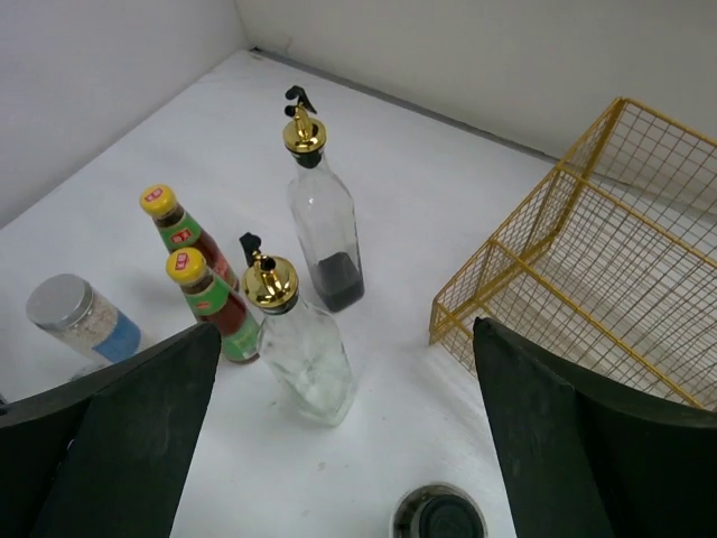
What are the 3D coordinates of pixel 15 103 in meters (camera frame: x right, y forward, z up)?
(-0.505, 0.640, 0.246)

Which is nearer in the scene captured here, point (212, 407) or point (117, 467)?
point (117, 467)

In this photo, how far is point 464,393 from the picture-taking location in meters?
0.493

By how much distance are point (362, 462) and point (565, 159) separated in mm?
357

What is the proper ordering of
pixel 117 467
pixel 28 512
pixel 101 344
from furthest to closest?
1. pixel 101 344
2. pixel 117 467
3. pixel 28 512

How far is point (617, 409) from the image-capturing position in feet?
0.237

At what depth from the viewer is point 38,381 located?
536 millimetres

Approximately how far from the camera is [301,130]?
0.351 metres

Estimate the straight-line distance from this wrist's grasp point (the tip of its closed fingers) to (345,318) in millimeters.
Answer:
406

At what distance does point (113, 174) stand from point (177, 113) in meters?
0.164

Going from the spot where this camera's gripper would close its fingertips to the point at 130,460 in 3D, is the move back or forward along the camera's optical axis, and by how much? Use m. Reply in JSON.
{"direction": "back", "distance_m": 0.056}

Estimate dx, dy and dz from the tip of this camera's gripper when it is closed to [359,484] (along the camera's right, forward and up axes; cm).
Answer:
(0.3, 30.2, -19.8)

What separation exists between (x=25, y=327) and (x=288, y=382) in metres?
0.435

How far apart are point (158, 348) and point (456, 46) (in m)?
0.665

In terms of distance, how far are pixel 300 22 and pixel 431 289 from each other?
555mm

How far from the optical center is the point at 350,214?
42.7 cm

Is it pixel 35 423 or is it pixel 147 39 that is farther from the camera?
pixel 147 39

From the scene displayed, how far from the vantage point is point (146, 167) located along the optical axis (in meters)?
0.725

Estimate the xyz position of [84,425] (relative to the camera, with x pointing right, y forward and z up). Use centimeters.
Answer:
(-4.9, 7.7, -2.7)

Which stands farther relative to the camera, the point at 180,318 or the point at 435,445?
the point at 180,318

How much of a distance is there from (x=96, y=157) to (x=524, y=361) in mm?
863

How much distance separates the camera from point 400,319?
0.546m

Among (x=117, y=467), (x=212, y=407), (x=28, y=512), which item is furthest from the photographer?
(x=212, y=407)

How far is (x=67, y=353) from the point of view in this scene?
55.4 centimetres

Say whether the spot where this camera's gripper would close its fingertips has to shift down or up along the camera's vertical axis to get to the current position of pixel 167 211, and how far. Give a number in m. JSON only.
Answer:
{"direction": "up", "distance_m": 0.079}

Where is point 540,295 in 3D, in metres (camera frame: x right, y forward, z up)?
(0.220, 0.541, -0.028)

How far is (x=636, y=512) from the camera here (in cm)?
6.5
